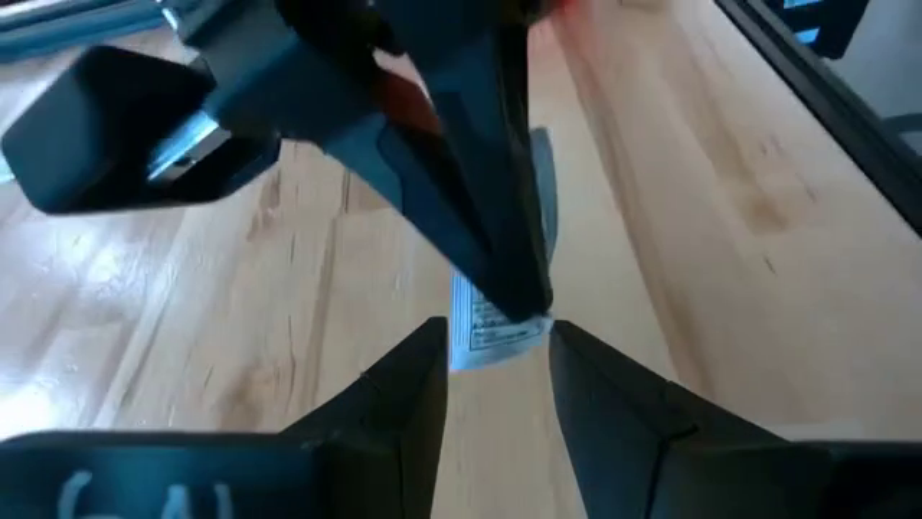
> Give the lateral move that would center the gripper on the white packet at 487,340.
left by 4 mm
